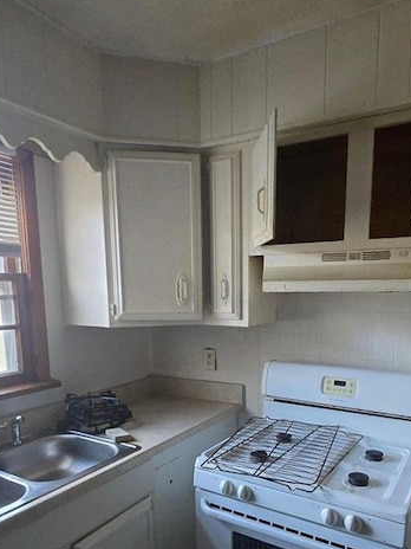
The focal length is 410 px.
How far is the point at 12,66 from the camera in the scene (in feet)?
5.21

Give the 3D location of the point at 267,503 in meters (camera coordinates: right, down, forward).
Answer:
(0.20, 0.76, 1.23)

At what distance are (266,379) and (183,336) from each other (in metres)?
0.61

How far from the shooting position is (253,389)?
6.99 ft

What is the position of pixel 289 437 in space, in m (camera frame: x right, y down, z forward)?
(0.36, 0.70, 1.64)

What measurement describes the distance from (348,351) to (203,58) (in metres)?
1.42

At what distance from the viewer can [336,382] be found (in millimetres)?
1782

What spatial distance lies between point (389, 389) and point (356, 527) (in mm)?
715

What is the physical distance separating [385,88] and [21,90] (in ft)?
4.12

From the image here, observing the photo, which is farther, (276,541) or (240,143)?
(240,143)

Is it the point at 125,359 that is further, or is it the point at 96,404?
the point at 125,359

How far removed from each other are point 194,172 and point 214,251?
1.15ft

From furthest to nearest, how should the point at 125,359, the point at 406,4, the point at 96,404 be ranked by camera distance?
the point at 125,359
the point at 96,404
the point at 406,4

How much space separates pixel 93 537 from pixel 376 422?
120 cm

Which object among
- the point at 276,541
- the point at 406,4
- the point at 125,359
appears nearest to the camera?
the point at 276,541

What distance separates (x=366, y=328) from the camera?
184 centimetres

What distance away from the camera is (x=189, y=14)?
5.50 feet

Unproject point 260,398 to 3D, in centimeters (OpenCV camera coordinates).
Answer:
(30, 67, 210)

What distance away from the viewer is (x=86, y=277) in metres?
1.95

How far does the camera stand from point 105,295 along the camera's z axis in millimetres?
1879

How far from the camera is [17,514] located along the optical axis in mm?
1096

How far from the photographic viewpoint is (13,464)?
159cm
